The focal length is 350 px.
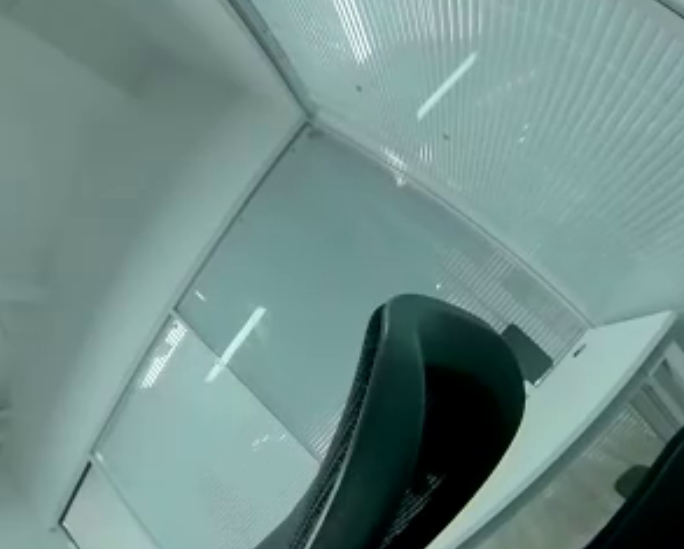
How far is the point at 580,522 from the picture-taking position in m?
1.302

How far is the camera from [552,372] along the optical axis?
1.305 m

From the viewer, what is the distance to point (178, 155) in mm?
2146

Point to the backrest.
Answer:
(407, 445)

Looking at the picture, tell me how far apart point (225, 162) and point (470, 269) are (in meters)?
1.439

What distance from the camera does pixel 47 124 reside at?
196.4 centimetres

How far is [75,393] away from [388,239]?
2.356 m

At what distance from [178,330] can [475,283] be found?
1.566 m

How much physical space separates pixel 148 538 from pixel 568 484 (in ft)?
8.383

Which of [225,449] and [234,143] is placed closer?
[225,449]

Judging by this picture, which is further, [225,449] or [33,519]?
[33,519]

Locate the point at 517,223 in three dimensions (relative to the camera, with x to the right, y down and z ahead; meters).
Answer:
(0.628, -0.205, 1.280)

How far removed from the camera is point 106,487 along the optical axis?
1.825 meters

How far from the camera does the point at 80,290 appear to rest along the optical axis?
85.88 inches

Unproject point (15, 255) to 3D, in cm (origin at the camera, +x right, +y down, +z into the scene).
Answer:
(-243.8, -31.7, 210.3)

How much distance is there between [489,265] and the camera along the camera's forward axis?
5.023 ft

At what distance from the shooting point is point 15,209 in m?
1.993

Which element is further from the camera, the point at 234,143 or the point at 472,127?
the point at 234,143
